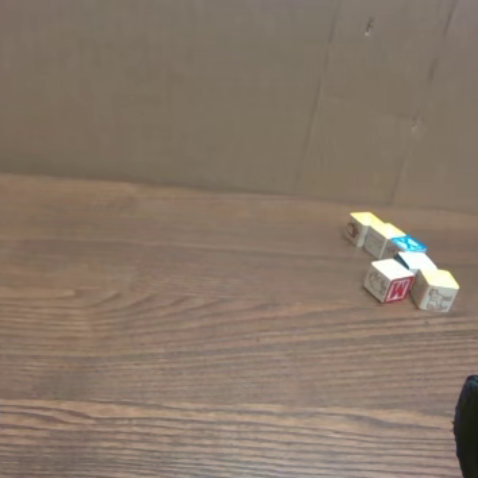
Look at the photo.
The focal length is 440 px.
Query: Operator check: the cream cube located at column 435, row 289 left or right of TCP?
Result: Right.
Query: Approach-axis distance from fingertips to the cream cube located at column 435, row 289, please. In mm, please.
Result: 282 millimetres.
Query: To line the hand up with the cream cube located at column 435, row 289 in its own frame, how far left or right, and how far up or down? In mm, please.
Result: 205 millimetres right and 148 millimetres down.
